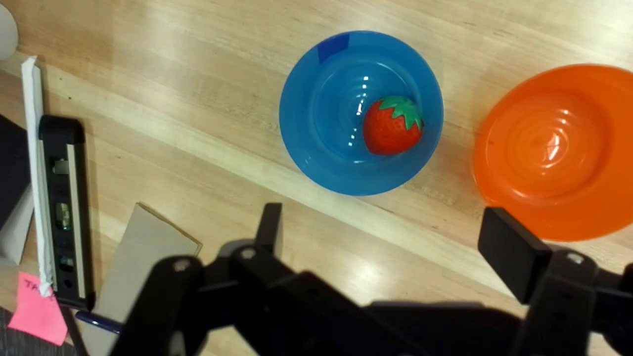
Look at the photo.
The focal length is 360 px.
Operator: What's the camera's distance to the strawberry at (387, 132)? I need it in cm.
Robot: Estimated at 26.6 cm.
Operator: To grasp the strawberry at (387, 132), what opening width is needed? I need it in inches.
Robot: My estimate is 1.7 in.
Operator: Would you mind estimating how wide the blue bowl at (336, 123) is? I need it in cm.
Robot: Maybe 13.0 cm.
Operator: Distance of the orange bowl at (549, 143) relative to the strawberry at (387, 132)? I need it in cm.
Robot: I'd say 13.0 cm.
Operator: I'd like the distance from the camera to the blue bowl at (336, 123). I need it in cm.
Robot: Looks like 31.4 cm.
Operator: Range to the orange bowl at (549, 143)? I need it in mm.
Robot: 283 mm.
